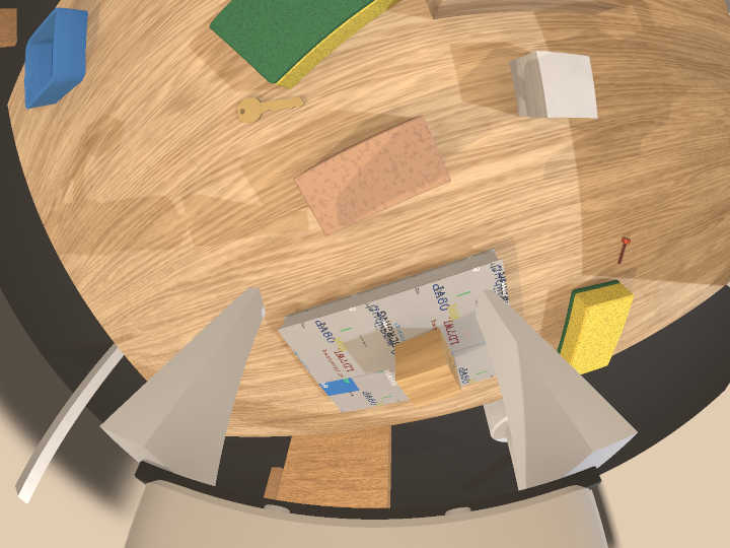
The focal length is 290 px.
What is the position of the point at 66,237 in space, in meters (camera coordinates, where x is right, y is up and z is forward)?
(-0.403, 0.049, 0.234)

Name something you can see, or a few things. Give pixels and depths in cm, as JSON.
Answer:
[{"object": "key", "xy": [261, 108], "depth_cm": 16.7}, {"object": "book", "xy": [390, 318], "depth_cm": 22.7}, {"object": "box", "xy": [373, 175], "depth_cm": 14.3}, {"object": "sponge", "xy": [292, 31], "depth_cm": 11.6}, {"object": "cube", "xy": [554, 85], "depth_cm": 11.5}, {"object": "bolt", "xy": [625, 242], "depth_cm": 18.8}]

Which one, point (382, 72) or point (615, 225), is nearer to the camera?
point (382, 72)

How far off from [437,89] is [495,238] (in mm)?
120

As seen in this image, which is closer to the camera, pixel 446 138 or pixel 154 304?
pixel 446 138

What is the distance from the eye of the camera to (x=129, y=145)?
0.594 ft

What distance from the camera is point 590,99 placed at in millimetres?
114

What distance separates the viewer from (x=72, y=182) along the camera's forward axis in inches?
7.72

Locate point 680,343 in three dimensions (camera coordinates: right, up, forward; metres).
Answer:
(2.181, -0.480, 1.062)

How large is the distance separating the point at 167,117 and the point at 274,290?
0.591 ft

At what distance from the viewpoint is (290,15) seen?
111mm

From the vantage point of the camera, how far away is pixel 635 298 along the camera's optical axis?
225mm

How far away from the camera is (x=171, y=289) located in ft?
0.839

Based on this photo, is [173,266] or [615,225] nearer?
[615,225]

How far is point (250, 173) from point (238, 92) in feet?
0.206

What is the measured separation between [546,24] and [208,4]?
0.824 feet

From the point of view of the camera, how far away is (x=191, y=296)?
0.846ft

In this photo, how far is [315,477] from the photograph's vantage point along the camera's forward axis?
118.3 centimetres
